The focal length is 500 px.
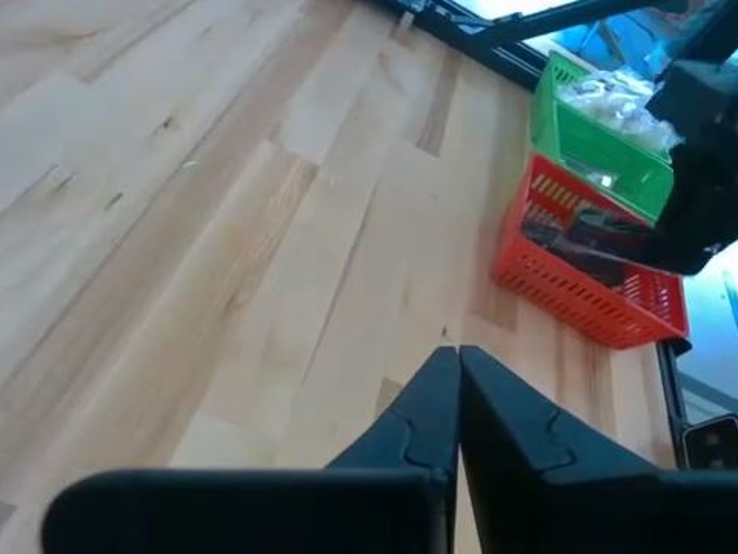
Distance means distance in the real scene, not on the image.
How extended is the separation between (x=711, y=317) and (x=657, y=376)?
2085 mm

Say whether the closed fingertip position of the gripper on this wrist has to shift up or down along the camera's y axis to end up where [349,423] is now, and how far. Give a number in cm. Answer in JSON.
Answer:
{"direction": "down", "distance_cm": 6.0}

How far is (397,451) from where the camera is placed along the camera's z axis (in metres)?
0.061

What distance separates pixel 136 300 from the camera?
10.72 inches

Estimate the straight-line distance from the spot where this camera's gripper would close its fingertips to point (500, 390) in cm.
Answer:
2.8

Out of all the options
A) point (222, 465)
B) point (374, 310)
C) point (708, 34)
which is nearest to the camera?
point (222, 465)

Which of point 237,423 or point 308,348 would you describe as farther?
point 308,348

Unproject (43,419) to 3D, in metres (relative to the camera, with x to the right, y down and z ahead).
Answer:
(-0.140, 0.062, 0.227)

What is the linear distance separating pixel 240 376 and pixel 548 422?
223 millimetres

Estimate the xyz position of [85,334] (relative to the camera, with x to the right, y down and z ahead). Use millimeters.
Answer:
(-136, 28, 254)

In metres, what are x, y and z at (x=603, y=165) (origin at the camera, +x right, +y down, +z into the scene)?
(0.247, -0.117, 0.502)

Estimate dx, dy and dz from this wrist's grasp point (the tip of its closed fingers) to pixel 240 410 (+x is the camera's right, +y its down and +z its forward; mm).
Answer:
(-85, 47, 150)

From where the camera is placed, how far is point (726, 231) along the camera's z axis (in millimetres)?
302

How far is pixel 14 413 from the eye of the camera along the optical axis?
0.225 metres

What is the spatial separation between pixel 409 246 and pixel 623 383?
19.7cm

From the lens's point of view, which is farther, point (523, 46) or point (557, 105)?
point (523, 46)

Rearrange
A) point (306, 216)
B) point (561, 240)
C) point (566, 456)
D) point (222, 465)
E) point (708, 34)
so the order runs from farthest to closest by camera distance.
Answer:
point (708, 34), point (561, 240), point (306, 216), point (222, 465), point (566, 456)

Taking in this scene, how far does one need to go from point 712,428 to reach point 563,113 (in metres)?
0.314

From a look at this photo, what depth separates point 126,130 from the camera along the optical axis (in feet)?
1.098

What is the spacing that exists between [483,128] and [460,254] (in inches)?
7.30

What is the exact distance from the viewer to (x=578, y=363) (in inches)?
14.23

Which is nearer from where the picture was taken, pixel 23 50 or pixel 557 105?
pixel 23 50

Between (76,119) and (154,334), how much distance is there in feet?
0.515

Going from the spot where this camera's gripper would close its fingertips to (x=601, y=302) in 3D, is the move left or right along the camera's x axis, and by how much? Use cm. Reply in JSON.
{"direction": "right", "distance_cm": 14.7}

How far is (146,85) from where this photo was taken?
0.363 metres

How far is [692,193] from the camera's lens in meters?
0.312

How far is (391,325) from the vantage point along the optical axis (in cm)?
32.0
